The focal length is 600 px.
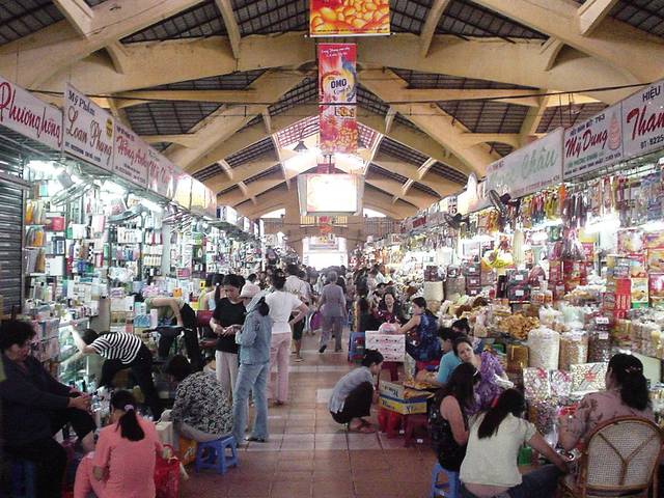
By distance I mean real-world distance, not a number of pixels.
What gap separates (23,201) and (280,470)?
11.8 ft

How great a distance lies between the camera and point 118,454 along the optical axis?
341 centimetres

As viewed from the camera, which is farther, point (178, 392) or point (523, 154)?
point (523, 154)

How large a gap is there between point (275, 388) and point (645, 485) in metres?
4.85

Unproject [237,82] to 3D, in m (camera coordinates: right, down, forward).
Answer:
(-2.35, -4.12, 14.84)

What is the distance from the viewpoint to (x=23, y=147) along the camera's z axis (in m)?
5.38

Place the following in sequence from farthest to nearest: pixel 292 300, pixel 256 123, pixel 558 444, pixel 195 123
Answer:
pixel 256 123 → pixel 195 123 → pixel 292 300 → pixel 558 444

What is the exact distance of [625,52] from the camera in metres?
9.20

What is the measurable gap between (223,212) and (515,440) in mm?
12644

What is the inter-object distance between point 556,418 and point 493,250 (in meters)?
6.59

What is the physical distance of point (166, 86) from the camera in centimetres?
1365

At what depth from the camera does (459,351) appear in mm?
5105

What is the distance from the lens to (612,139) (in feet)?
17.8

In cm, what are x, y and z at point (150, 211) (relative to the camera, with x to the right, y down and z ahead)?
(-305, -64, 1009)

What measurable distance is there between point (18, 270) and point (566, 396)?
5113 millimetres

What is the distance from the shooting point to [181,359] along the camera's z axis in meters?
5.25

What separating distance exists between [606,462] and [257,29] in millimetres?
11584

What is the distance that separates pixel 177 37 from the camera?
1185 centimetres

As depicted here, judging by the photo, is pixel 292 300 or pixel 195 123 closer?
pixel 292 300

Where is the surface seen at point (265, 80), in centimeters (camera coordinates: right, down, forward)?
(-169, -426, 1517)

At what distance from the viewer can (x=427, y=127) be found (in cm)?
1625

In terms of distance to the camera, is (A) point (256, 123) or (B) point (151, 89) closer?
(B) point (151, 89)

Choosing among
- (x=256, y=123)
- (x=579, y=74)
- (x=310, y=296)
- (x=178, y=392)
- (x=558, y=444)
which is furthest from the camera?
(x=256, y=123)
